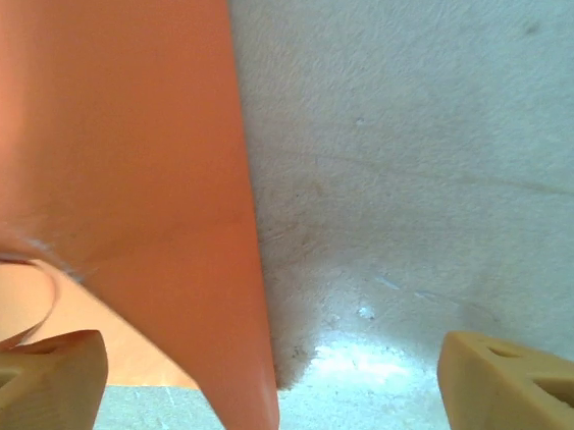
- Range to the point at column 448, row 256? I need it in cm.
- The depth is 10 centimetres.
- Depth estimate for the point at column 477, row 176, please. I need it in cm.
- It's 10 centimetres away.
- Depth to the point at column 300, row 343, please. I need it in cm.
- 12 centimetres from the camera.
